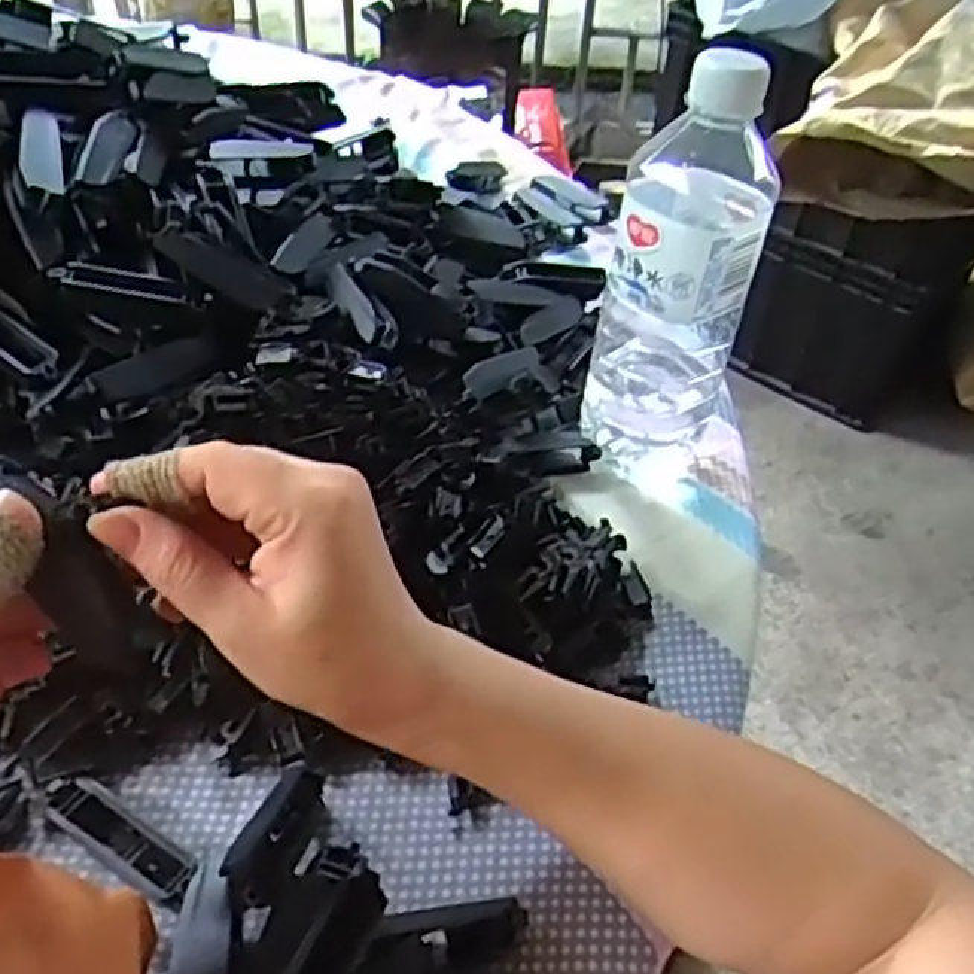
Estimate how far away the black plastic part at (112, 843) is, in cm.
34.9
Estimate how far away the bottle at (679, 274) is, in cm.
46.3
